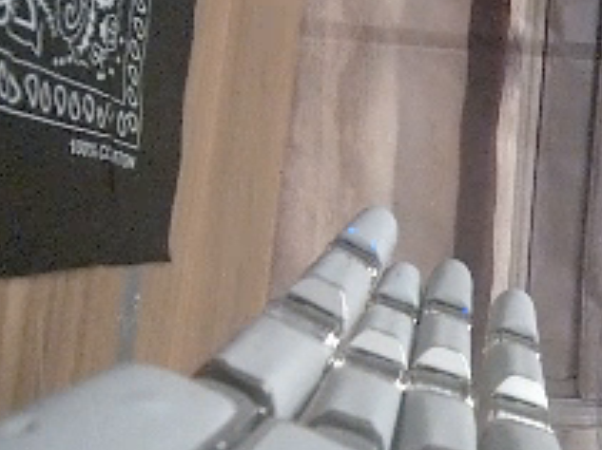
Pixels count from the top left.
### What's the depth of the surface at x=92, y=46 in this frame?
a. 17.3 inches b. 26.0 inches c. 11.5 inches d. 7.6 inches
c.

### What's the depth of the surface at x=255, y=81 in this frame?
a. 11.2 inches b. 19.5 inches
b.

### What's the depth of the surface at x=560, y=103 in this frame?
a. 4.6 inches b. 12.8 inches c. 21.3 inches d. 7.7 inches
c.

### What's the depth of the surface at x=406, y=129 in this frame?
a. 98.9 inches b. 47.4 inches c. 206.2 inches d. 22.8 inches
d.

